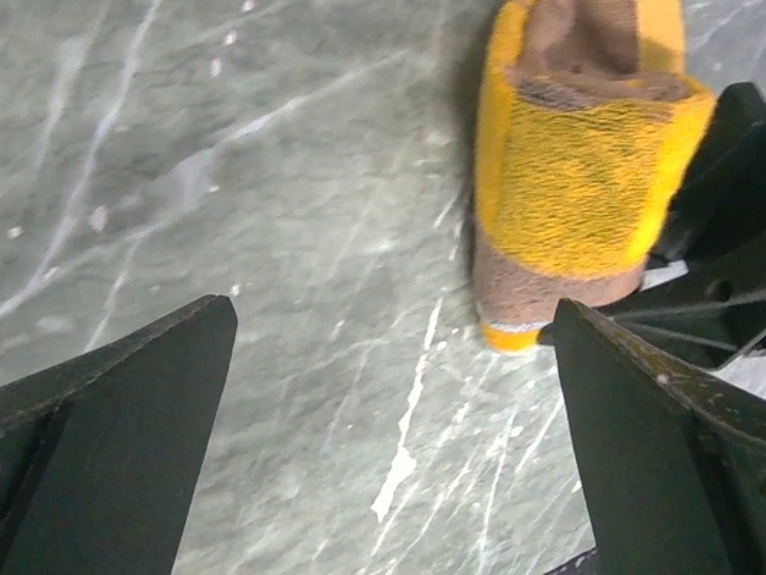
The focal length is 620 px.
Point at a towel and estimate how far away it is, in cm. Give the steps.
Location: (593, 117)
Edges: (477, 139), (697, 145)
Size in pixels = √((697 − 477)² + (145 − 139)²) = 220 px
Actual size ≈ 7.0 cm
Distance = focal length × actual size / size in pixels = 620 × 7.0 / 220 = 19.7 cm
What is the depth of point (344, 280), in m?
0.229
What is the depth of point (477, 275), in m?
0.253
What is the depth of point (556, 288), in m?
0.229
